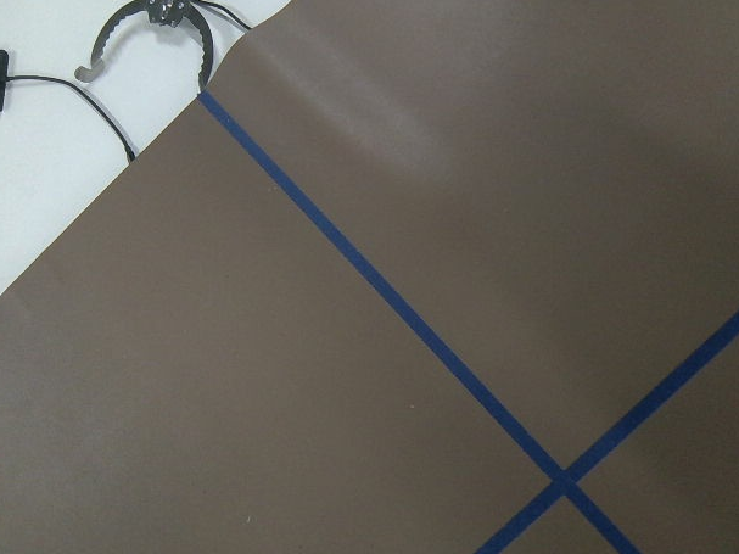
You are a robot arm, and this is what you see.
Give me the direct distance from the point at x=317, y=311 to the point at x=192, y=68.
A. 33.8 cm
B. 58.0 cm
A.
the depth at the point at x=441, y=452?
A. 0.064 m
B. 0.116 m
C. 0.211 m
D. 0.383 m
D.
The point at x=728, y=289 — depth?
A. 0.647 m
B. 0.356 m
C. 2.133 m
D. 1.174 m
B.
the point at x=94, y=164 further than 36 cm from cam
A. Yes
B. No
A.
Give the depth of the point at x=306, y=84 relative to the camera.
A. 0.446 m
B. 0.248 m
A.
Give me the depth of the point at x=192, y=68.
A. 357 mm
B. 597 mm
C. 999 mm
B.
